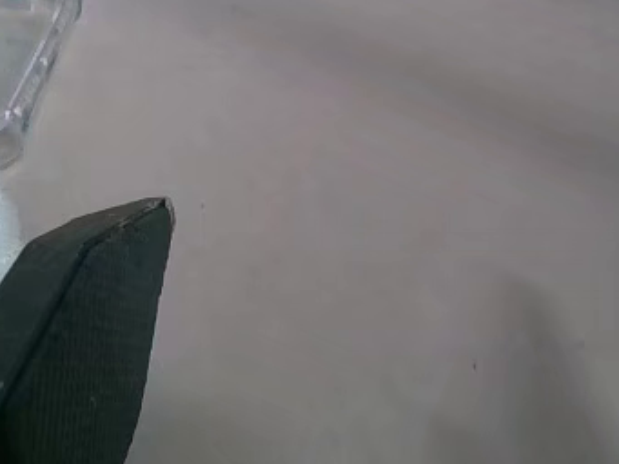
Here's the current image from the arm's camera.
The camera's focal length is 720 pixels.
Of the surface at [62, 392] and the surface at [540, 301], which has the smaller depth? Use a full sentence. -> Between the surface at [62, 392] and the surface at [540, 301], the one closer to the camera is the surface at [62, 392].
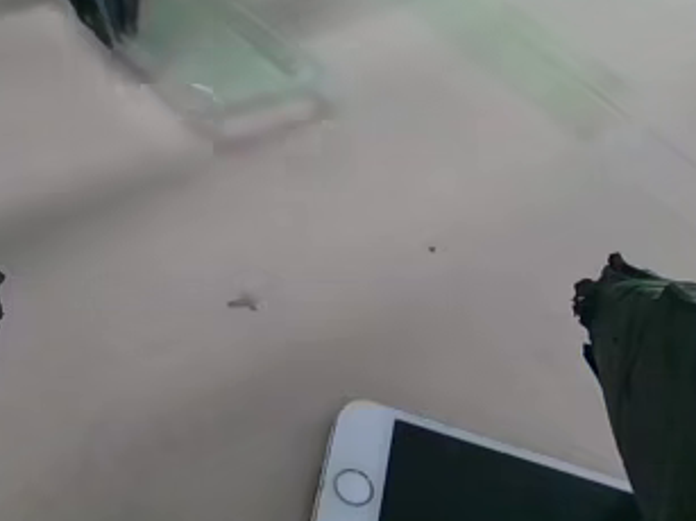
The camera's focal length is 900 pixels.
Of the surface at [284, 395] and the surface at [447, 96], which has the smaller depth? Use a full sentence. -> Between the surface at [284, 395] and the surface at [447, 96], the one closer to the camera is the surface at [284, 395].
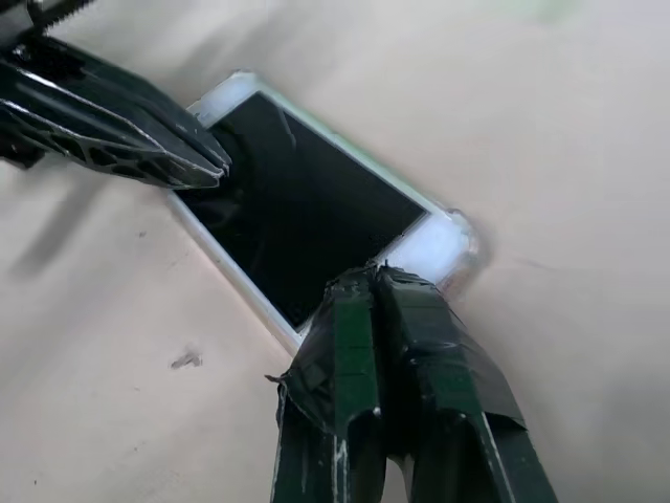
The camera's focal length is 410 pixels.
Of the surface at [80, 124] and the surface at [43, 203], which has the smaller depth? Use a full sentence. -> Between the surface at [80, 124] and the surface at [43, 203], the one closer to the camera is the surface at [80, 124].
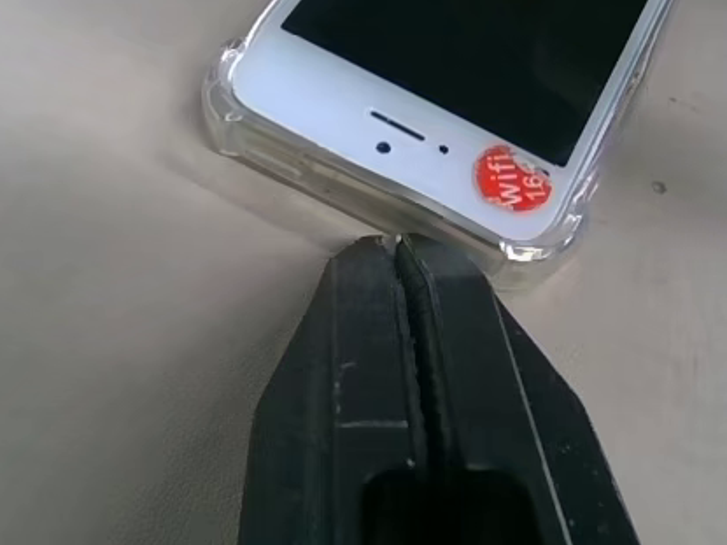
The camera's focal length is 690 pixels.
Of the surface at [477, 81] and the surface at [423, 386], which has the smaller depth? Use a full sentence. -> Between the surface at [477, 81] and the surface at [423, 386], the one closer to the camera is the surface at [423, 386].
